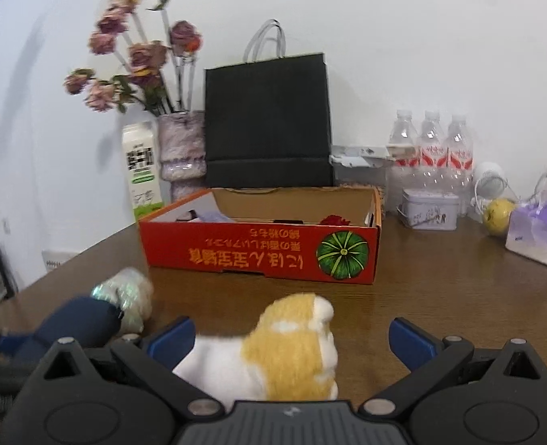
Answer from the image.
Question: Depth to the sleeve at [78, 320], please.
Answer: Approx. 18.3 cm.

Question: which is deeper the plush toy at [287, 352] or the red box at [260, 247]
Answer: The red box.

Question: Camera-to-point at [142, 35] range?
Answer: Approx. 67.5 cm.

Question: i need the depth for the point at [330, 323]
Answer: Approx. 27.0 cm.

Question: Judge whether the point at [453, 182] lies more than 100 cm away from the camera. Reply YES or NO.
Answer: NO.

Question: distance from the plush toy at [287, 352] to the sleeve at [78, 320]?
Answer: Approx. 15.9 cm.

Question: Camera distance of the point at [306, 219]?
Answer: Approx. 57.2 cm.

